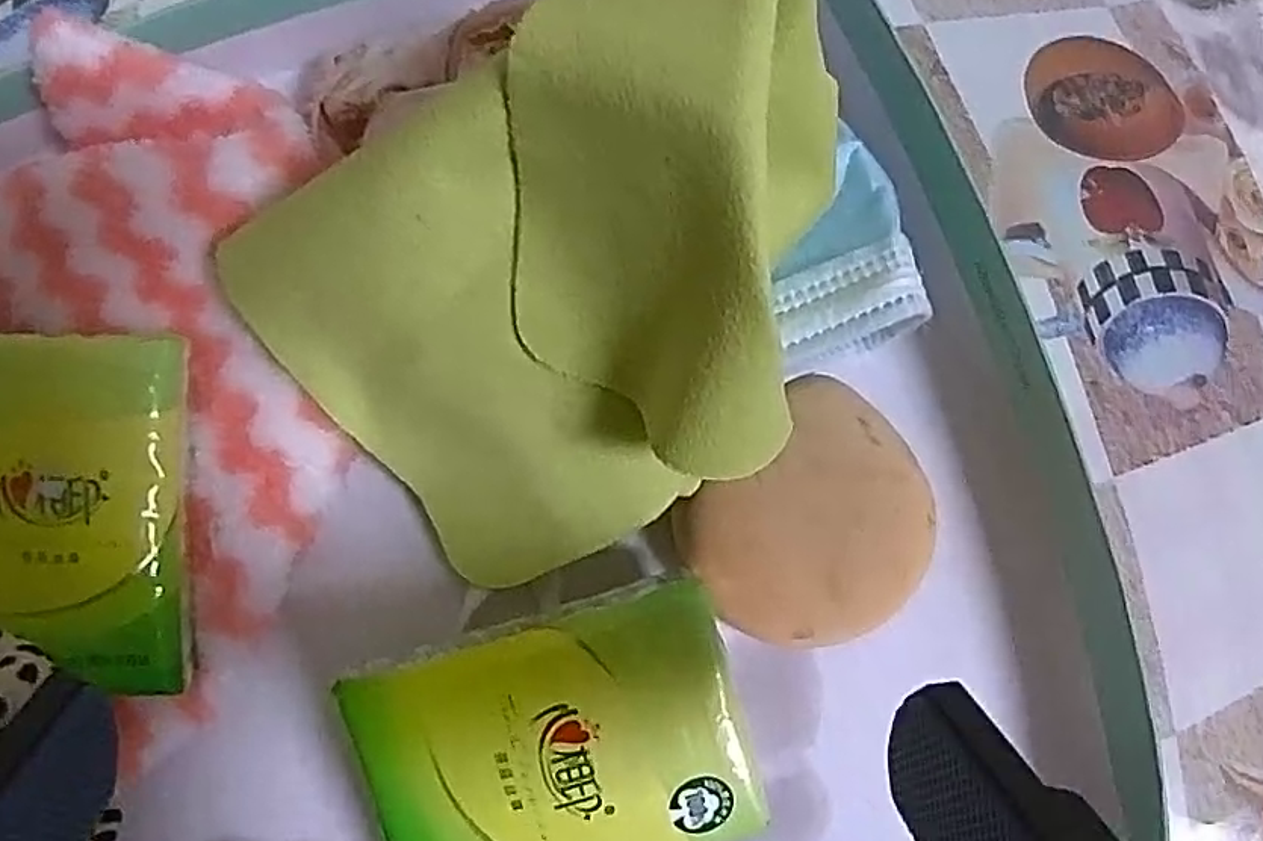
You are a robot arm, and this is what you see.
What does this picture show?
It shows a gripper over a tray of assorted household items, including cloths and packs of tissues.
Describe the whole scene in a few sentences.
A white tray with a green-teal rim holds a green cloth, a fuzzy pink and white cloth, two green tissue packs, a round tan object and a partly hidden blue face mask. Dark gripper fingers reach in at the bottom corners. The tray sits on a surface printed with pictures of food and crockery.
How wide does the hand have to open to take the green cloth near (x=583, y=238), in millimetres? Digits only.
70
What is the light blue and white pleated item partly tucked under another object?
A disposable face mask
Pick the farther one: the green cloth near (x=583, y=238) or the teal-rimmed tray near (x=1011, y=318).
teal-rimmed tray
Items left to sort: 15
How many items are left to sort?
15 items
